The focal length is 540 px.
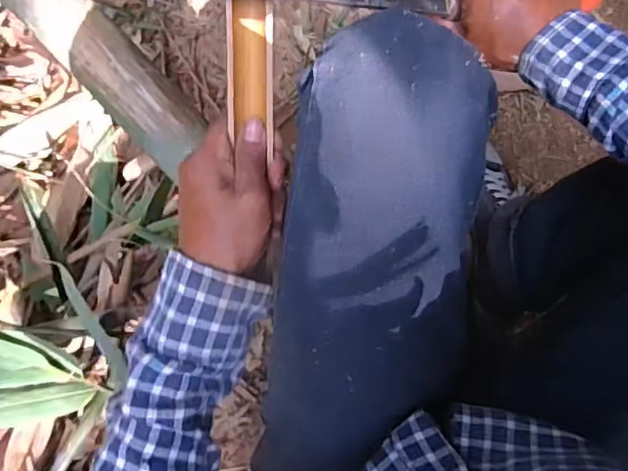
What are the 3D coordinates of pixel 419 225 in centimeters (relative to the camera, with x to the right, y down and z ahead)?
(6.9, -0.7, 33.9)

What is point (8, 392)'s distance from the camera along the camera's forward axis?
695 mm

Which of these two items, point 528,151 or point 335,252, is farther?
point 528,151

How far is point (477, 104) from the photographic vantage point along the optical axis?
1.071 feet

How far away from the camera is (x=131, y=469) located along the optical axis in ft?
1.22

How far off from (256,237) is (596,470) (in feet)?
0.83

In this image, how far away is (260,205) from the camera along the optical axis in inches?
14.38

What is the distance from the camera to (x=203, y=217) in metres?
0.37

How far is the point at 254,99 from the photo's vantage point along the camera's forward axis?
0.38m

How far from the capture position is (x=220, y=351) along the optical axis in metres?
0.38

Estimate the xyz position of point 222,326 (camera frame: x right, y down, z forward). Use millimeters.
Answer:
(-54, 56, 373)

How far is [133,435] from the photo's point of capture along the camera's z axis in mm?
374

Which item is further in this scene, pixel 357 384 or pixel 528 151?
pixel 528 151

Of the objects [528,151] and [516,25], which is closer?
[516,25]

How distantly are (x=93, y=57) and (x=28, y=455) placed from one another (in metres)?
0.44

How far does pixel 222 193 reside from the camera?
363 mm

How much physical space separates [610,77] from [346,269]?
21.0 centimetres

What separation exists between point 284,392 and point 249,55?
0.827 ft

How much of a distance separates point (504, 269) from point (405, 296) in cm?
30.8

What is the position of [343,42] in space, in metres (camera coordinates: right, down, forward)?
(0.020, -0.124, 0.333)

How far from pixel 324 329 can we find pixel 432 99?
0.561ft

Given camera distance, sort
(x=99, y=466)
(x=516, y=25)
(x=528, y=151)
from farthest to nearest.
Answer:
(x=528, y=151), (x=99, y=466), (x=516, y=25)

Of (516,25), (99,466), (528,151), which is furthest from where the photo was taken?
(528,151)
